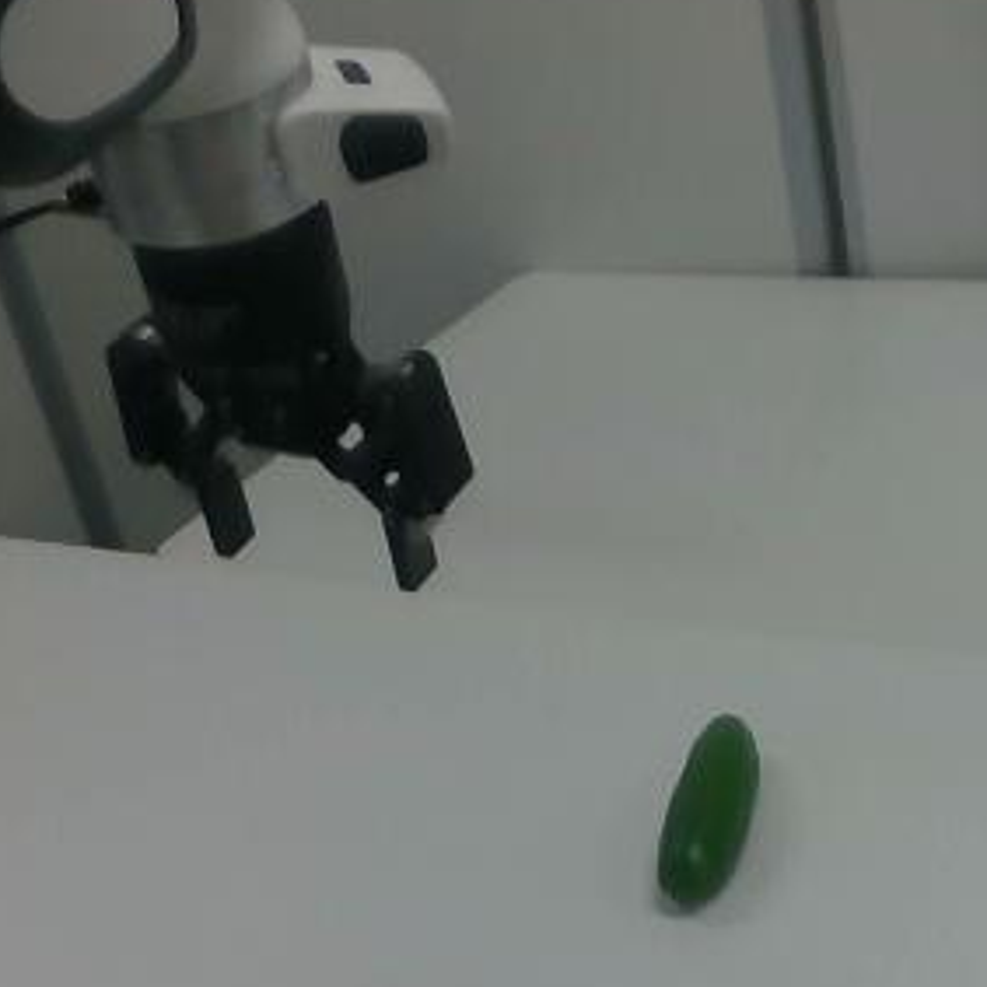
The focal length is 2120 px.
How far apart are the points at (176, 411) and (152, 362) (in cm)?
3.5
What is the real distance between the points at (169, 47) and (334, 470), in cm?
19.8
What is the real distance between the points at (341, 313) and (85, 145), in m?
0.154
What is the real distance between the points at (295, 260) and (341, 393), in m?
0.058
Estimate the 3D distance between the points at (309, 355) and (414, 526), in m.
0.082
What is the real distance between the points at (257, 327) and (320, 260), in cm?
3.5
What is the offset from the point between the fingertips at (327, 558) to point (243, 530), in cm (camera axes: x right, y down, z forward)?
-3.9, -1.3, 1.6
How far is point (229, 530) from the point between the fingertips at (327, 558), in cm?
4.5
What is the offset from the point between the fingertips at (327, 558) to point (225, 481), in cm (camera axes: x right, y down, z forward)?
-4.3, -3.3, -0.1
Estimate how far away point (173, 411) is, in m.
0.894
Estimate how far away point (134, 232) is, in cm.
76.5
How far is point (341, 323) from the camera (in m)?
0.815
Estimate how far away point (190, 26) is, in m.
0.694
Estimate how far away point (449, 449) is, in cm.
84.0
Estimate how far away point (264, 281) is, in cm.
78.0
